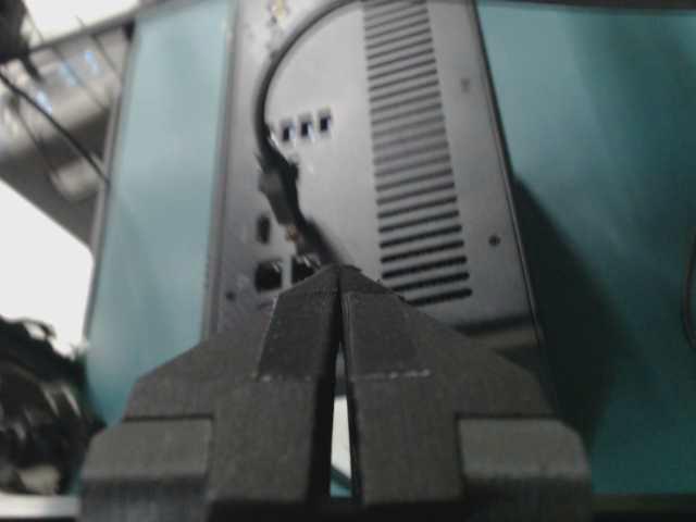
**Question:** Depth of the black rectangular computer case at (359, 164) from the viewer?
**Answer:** Around 0.279 metres.

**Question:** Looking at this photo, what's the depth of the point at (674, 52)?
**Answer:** Around 0.498 metres.

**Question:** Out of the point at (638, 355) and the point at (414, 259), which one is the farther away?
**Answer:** The point at (638, 355).

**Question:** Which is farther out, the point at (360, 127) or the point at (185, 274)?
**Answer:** The point at (185, 274).

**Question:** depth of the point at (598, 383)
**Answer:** Around 0.403 metres.

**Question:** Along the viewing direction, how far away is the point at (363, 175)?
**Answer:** Around 0.275 metres.

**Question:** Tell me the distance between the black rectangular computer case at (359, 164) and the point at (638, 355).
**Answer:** Around 0.224 metres.

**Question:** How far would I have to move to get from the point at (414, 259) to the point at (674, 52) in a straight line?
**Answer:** Around 0.359 metres.

